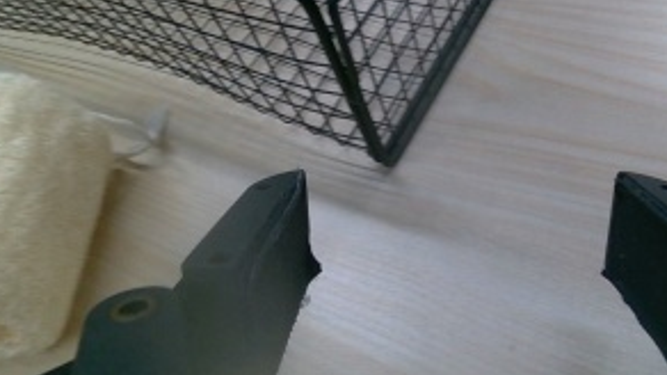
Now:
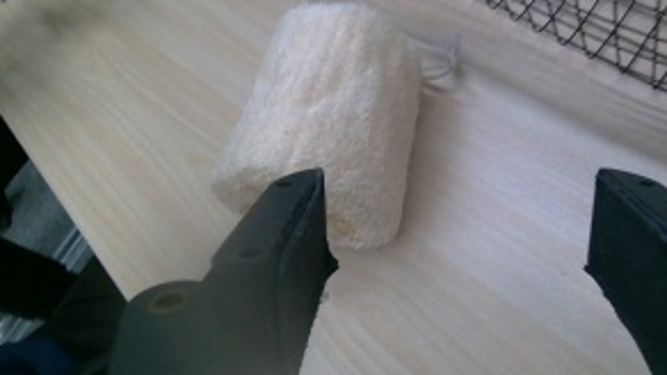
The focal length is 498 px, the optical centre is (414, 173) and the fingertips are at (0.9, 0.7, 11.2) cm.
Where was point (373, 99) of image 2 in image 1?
[18, 170]
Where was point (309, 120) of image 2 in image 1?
out of view
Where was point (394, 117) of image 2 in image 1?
[51, 190]
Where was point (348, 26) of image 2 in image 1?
out of view
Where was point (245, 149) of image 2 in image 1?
out of view
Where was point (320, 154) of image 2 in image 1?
out of view
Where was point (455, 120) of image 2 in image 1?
[158, 196]
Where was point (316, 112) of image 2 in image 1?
out of view
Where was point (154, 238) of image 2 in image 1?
out of view
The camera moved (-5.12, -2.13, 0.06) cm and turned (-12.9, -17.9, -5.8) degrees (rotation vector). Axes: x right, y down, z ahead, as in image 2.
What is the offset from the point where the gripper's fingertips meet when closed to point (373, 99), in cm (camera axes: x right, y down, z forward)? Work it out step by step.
Same point in image 1: (18, 170)
Lens distortion: small
Without the rotation = (18, 170) rotated by (12.9, 17.9, 5.8) degrees = (226, 37)
Shift in x = 226 - 373 = -147 px
Pixels from centre = 226 - 414 = -188 px
Depth = (focal length * move right - pixels from centre * move ahead) / shift = (498 * (-5.12) - (-188) * 0.06) / (-147) = (-2549.76 - (-11.28)) / (-147) = -2538.48 / (-147) = 17.3 cm
Right of the camera = (x - centre x) * depth / focal length = (373 - 414) * 17.3 / 498 = -1.4 cm
Down from the camera = (y - centre y) * depth / focal length = (99 - 173) * 17.3 / 498 = -2.6 cm
Offset = (right, down, depth) - fingertips = (-1.4, -2.6, 17.3) - (0.9, 0.7, 11.2) = (-2.3, -3.3, 6.1) cm
Would closing now pinch that exact spot? no
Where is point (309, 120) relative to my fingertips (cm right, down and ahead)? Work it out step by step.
Same point in image 1: out of view, so can't triangulate
Depth ~ 16.0 cm
Right of the camera = (x - centre x) * depth / focal length = (309 - 414) * 16.0 / 498 = -3.4 cm
Down from the camera = (y - centre y) * depth / focal length = (120 - 173) * 16.0 / 498 = -1.7 cm
Offset = (right, down, depth) - fingertips = (-3.4, -1.7, 16.0) - (0.9, 0.7, 11.2) = (-4.3, -2.4, 4.8) cm
Would closing now pinch that exact spot? no
